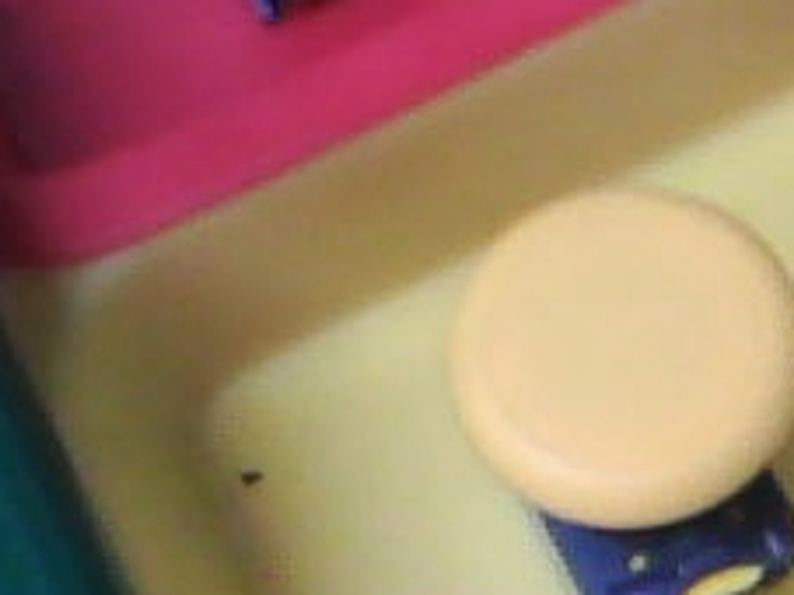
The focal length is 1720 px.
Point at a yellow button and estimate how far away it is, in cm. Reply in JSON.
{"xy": [624, 337], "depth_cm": 18.0}
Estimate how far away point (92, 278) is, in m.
0.23
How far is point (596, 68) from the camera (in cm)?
25.0
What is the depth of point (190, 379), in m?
0.25
